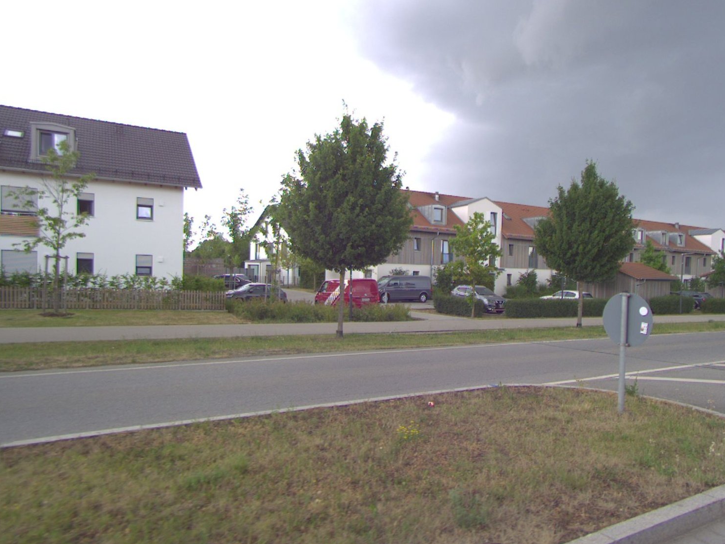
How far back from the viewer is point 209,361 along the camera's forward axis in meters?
8.24

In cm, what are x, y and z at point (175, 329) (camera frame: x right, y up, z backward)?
(-598, -177, -1547)

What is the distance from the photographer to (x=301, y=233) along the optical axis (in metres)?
14.8

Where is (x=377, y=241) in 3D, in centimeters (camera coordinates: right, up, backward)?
(44, 85, -1431)

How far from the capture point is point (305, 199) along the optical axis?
14.4 m

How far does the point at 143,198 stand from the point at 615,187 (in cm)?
2279

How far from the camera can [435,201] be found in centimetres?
4428

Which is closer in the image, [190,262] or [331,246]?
[331,246]

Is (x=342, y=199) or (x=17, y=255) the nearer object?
(x=342, y=199)

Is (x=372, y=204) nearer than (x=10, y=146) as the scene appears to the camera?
Yes

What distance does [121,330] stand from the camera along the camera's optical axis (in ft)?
48.7

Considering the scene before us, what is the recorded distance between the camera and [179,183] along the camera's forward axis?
2658 cm

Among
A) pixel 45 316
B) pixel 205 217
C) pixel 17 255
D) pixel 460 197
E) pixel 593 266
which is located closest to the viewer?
pixel 45 316

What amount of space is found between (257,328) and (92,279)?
9.75 m

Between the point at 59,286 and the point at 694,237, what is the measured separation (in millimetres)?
76955

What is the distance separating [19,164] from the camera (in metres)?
22.5

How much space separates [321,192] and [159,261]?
1532 cm

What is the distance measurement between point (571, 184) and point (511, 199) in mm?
35479

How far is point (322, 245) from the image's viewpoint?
14.6 metres

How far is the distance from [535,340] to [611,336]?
6.75 metres

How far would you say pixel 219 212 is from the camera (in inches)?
1275

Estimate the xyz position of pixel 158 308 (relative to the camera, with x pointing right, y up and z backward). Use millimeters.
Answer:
(-8700, -1490, -20699)

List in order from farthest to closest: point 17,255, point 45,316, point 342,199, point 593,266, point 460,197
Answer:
point 460,197
point 17,255
point 593,266
point 45,316
point 342,199
